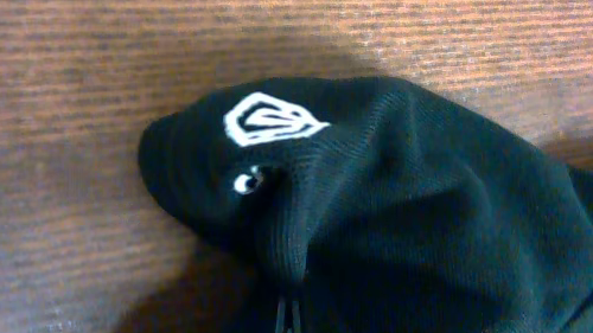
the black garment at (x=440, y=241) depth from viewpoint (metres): 0.101
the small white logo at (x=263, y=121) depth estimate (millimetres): 83
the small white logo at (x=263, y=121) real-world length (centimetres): 1.9
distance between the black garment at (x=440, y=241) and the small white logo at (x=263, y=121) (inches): 2.3
